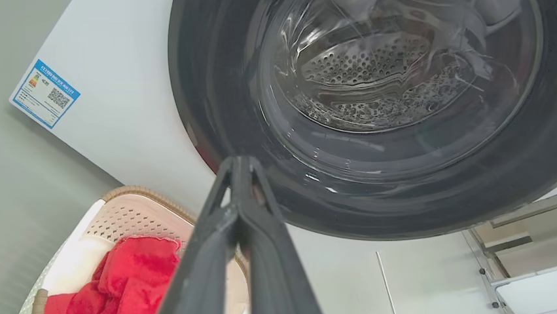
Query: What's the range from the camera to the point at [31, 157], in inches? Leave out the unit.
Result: 18.3
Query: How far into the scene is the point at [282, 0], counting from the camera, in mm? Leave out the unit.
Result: 314
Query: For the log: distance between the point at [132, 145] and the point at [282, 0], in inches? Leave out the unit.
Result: 11.1
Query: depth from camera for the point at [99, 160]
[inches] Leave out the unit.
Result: 18.3
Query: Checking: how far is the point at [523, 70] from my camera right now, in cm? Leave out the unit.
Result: 33.8
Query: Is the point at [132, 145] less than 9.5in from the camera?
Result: no
